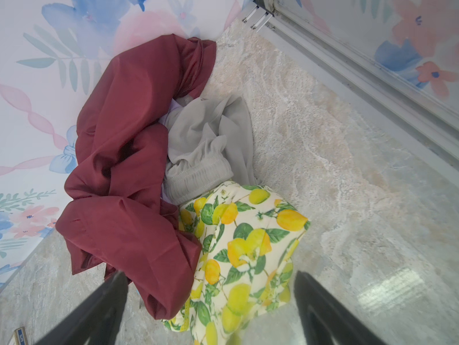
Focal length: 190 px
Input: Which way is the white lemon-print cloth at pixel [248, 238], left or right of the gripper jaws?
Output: Right.
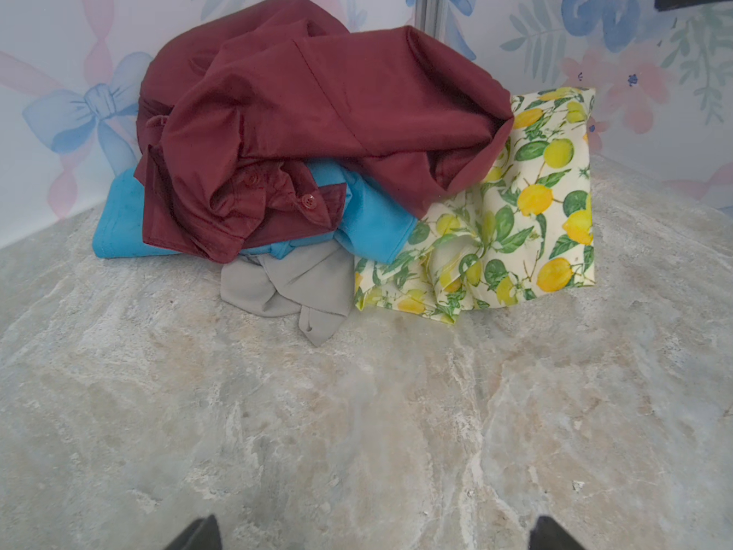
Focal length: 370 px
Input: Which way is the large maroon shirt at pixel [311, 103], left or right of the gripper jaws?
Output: Left.
